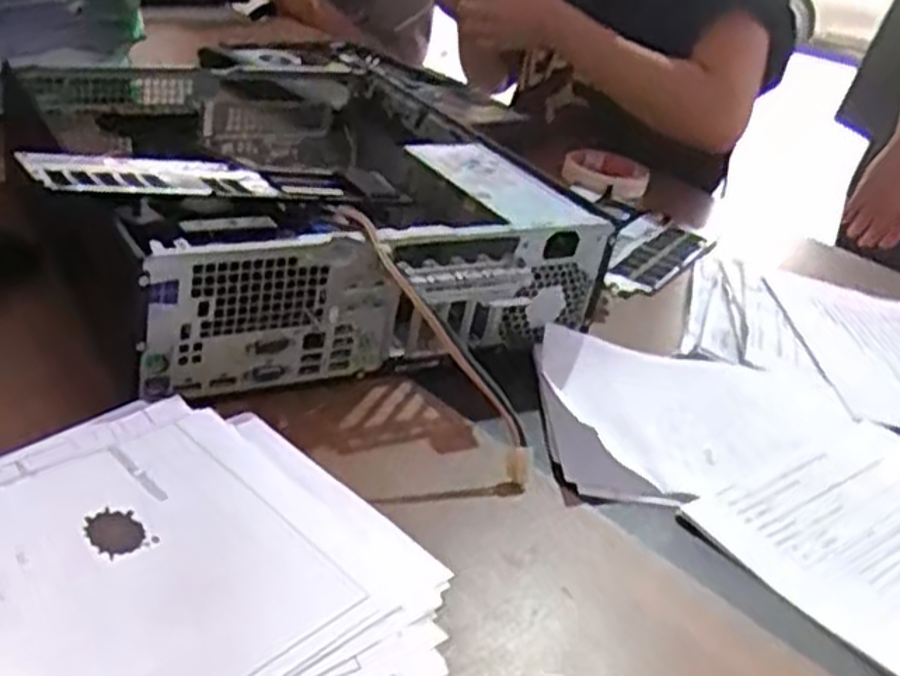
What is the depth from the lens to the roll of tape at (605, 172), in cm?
102.6
